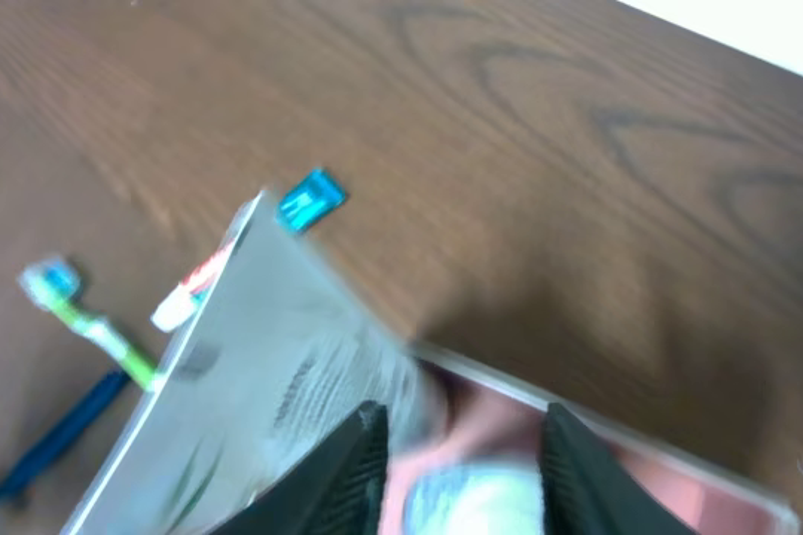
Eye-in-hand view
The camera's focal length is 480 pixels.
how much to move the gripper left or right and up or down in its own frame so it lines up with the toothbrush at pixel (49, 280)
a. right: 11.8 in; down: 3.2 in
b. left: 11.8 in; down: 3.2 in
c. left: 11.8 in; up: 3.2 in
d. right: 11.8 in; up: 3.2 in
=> b.
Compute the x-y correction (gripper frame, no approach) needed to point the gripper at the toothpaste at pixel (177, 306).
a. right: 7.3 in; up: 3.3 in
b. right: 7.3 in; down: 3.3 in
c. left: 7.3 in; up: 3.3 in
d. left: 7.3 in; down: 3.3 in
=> d.
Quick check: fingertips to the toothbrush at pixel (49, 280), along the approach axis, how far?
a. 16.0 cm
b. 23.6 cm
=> b.
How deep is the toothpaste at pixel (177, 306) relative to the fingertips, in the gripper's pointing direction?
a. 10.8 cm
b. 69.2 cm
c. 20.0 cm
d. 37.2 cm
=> c.
